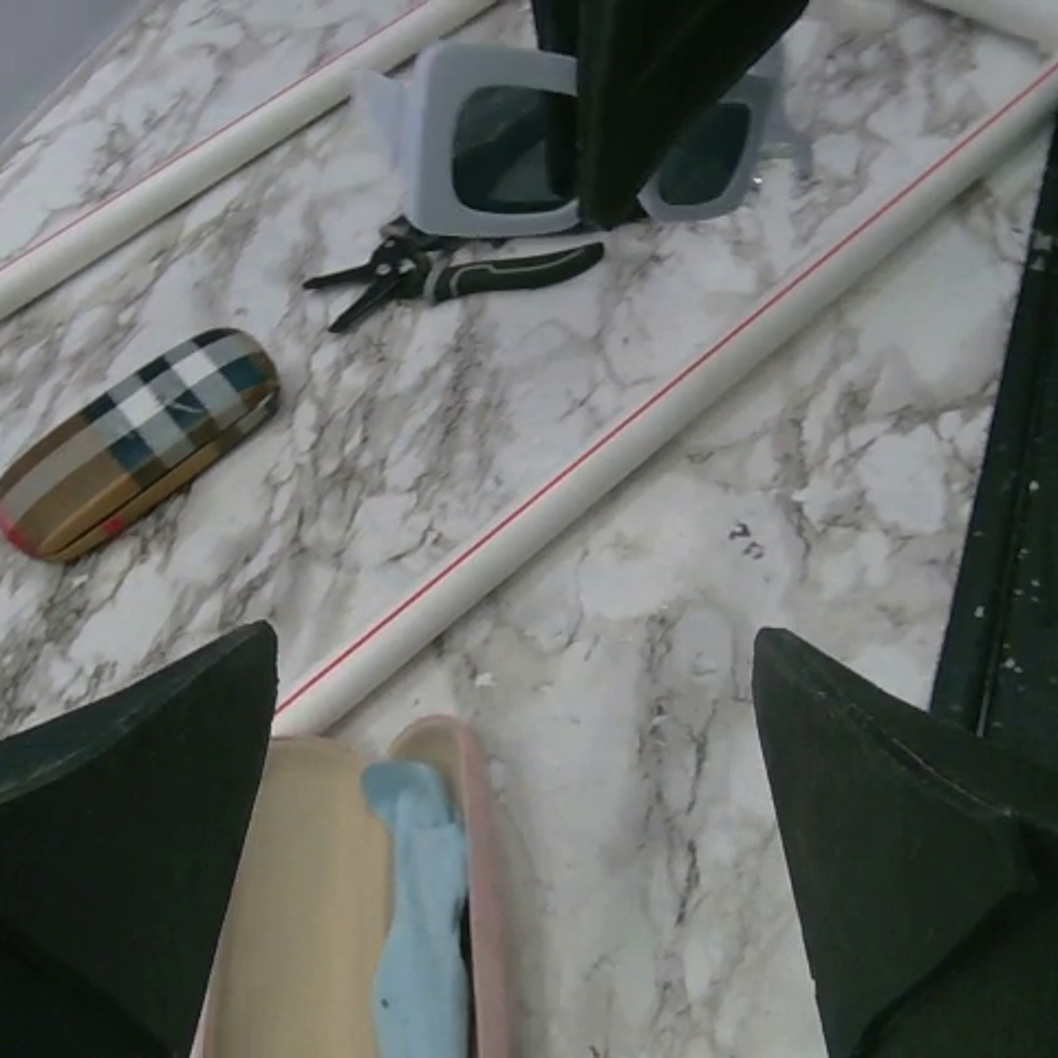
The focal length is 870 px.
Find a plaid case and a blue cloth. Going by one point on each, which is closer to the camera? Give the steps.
Plaid case: pixel (188, 406), depth ≈ 43.7 cm
Blue cloth: pixel (419, 986), depth ≈ 29.6 cm
Compare the depths: 29.6 < 43.7
Closer to the camera: blue cloth
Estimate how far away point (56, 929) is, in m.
0.083
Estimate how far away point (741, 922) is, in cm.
31.4
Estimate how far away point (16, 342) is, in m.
0.536
